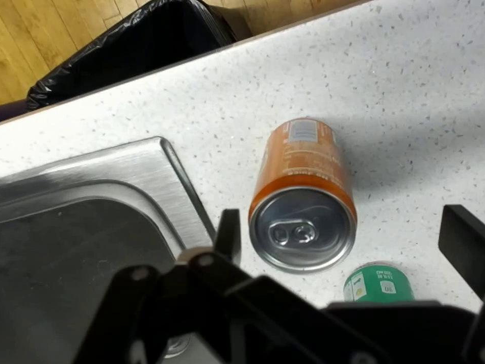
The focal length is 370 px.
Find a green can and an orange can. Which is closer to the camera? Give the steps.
Green can: at (377, 284), depth ~ 29.4 cm
Orange can: at (302, 208), depth ~ 18.4 cm
Depths: 18.4 < 29.4
Answer: orange can
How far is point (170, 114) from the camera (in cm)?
27.5
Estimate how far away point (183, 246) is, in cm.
32.9
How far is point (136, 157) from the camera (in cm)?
29.0
